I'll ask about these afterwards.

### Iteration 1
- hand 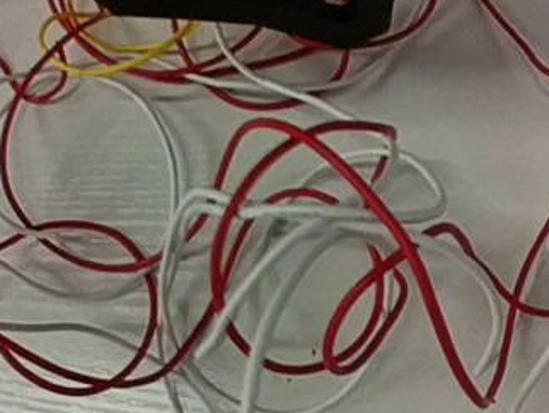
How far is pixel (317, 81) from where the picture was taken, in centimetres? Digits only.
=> 16.2

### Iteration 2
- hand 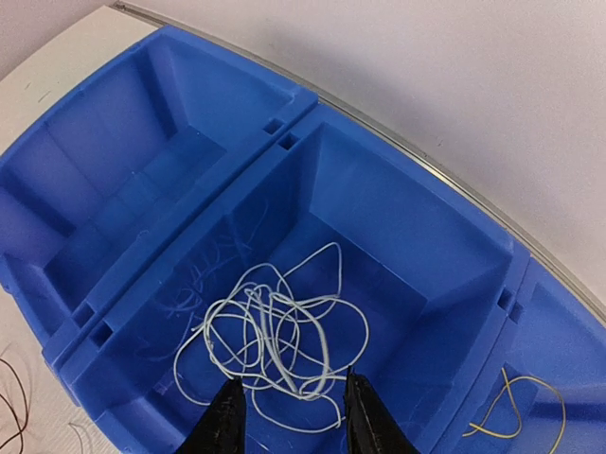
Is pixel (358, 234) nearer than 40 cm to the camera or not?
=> Yes
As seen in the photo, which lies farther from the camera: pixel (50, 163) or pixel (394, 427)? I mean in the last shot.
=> pixel (50, 163)
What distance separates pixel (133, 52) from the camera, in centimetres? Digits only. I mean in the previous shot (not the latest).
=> 17.0

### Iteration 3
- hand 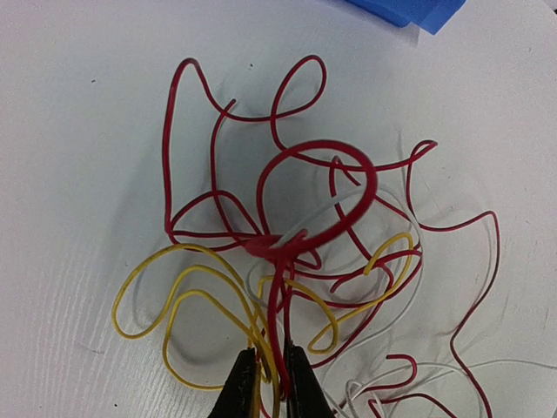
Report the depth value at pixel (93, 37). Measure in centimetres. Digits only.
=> 13.4
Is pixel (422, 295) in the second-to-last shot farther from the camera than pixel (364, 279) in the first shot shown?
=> Yes
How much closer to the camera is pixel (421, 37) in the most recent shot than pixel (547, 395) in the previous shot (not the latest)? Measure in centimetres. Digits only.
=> 3.4
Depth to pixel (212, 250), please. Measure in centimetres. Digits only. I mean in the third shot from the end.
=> 15.0
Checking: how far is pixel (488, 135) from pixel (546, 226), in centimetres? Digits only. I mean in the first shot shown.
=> 2.9
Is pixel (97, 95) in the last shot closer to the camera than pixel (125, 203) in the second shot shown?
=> Yes
